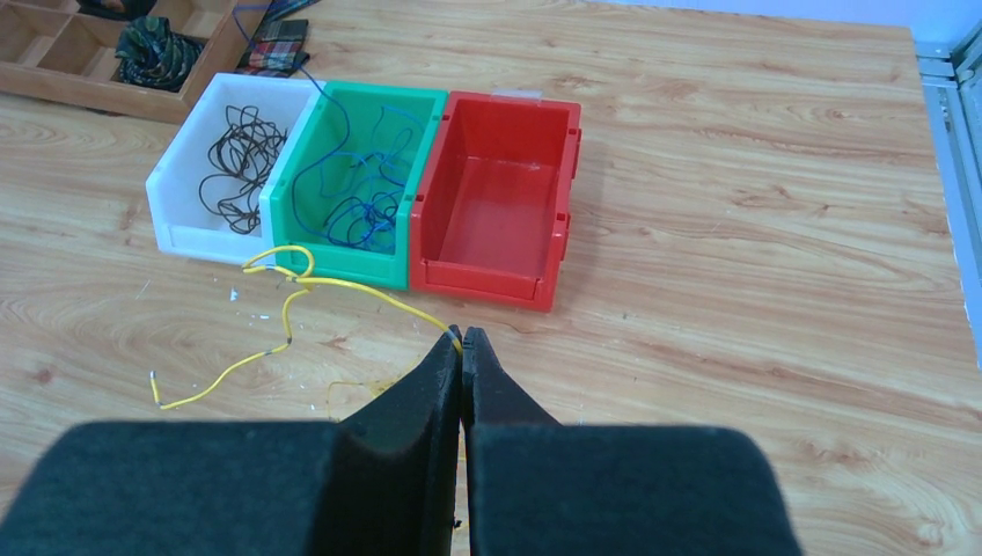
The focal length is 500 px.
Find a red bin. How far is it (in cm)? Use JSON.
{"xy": [488, 278], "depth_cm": 40.1}
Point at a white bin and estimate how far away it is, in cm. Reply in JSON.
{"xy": [174, 236], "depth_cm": 44.8}
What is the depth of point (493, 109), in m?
0.451
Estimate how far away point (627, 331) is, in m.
0.416
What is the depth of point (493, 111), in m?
0.453
